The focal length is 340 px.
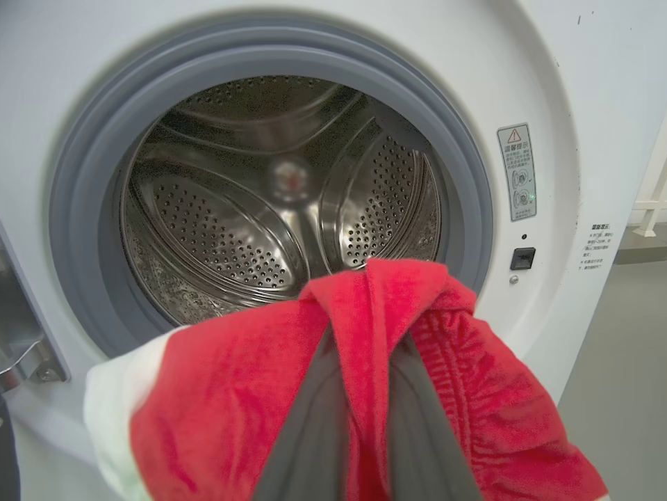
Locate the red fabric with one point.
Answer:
(222, 396)

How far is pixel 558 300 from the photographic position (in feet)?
0.965

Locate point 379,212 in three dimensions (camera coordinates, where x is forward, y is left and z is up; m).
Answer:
(0.574, -0.079, 0.064)

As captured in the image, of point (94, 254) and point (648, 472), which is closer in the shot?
point (94, 254)

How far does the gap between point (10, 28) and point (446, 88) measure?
0.762 ft

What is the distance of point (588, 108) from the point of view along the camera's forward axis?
0.706 ft

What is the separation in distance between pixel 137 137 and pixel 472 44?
8.22 inches

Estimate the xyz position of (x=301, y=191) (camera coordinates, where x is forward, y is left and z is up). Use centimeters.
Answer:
(53.9, 4.9, 9.2)

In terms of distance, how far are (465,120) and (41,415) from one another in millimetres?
384

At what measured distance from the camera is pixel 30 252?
22.3cm

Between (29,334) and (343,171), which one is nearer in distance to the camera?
(29,334)

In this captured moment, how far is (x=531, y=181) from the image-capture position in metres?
0.253

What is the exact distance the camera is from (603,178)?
24.3 centimetres

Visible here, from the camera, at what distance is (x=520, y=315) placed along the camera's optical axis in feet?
1.038

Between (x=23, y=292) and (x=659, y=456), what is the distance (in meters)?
0.913

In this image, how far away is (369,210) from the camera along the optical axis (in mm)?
571

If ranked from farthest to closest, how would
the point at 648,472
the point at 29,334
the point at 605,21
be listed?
the point at 648,472, the point at 29,334, the point at 605,21

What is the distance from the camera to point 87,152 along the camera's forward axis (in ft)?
0.663
